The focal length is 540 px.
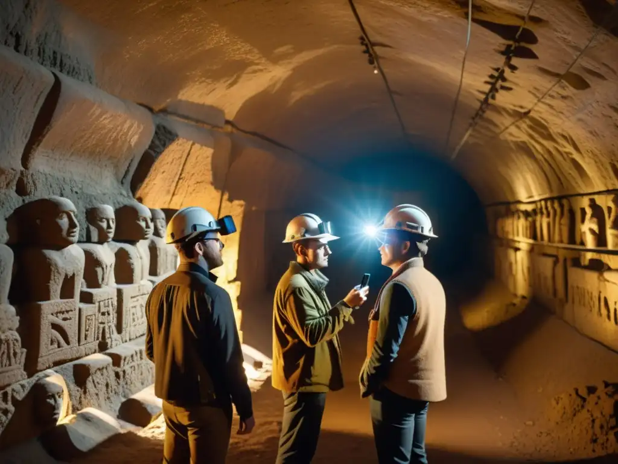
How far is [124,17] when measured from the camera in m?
4.03

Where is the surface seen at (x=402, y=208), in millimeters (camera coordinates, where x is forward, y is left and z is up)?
(3336, -577, 148)

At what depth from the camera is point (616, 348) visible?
5.54 metres

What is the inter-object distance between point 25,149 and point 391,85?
4.85 metres

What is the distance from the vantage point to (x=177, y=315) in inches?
110

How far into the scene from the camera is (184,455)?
9.47ft

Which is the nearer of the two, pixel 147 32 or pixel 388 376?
pixel 388 376

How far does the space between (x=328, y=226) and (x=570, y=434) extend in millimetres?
3062

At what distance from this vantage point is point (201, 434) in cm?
278

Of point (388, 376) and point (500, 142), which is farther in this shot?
point (500, 142)

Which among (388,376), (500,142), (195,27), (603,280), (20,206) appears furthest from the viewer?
(500,142)

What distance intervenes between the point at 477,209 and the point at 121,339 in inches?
496

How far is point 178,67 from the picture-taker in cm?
499

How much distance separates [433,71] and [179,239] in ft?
13.1

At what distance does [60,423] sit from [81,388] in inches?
11.7

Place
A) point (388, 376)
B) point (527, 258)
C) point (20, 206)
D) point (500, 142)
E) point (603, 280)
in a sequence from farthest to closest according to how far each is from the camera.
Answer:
point (527, 258) → point (500, 142) → point (603, 280) → point (20, 206) → point (388, 376)

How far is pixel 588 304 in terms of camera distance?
249 inches

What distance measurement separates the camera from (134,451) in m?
4.27

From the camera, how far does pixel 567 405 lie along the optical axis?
5273 millimetres

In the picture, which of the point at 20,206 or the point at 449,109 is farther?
the point at 449,109

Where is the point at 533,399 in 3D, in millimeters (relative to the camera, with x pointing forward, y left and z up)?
(6020, -2512, -1864)

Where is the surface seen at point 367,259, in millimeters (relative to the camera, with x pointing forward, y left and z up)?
(14094, -1539, -718)

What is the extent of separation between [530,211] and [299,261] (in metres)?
6.24
